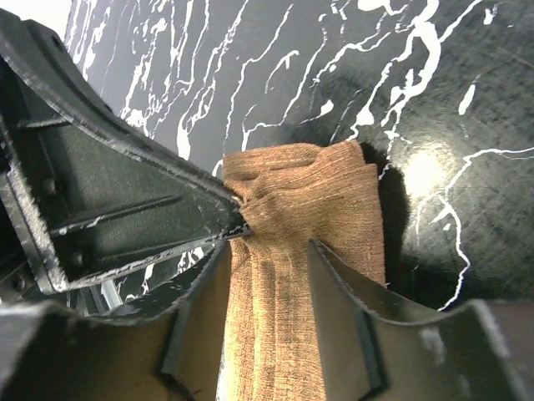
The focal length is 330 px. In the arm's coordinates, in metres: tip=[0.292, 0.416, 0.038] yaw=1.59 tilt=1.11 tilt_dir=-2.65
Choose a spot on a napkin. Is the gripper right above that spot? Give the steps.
Napkin: pixel (309, 209)
Going straight down, the gripper lands at: (266, 246)
Offset right in the picture ≈ 0.021 m
Offset up in the picture ≈ 0.017 m
Picture right, in the arm's axes = (cos(yaw), sin(yaw)) = (cos(1.59), sin(1.59)) = (-0.019, 1.000)
Picture up, in the arm's axes = (-sin(yaw), cos(yaw)) = (-1.000, -0.019)
Move = offset right · picture right + offset up · picture up = 0.021 · (-0.019, 1.000) + 0.017 · (-1.000, -0.019) = (-0.017, 0.021) m
New position = tip + move = (0.292, 0.416) + (-0.017, 0.021) = (0.275, 0.437) m
Distance to move = √((-0.017)² + 0.021²) = 0.027 m
Lined up (within 0.02 m)? 0.027 ≥ 0.02, so no
